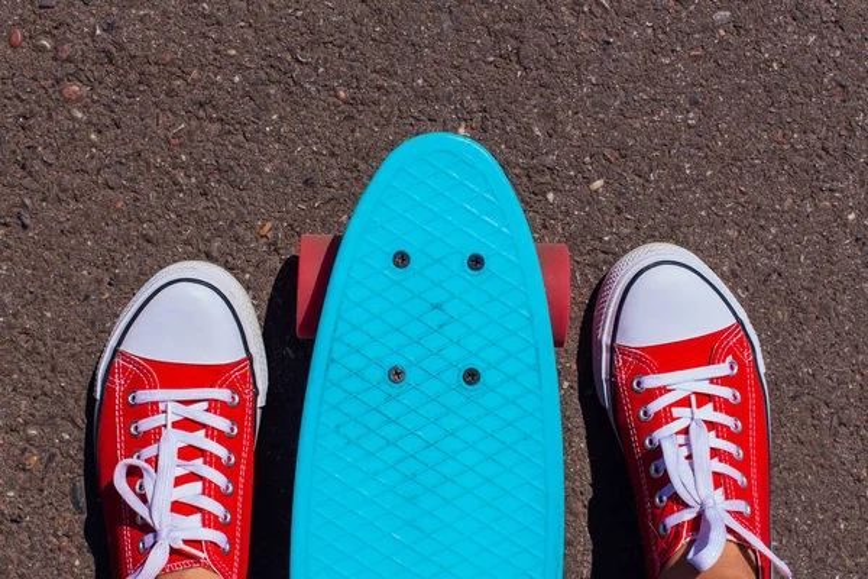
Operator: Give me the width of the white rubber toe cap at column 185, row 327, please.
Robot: Just about 2.5 inches.
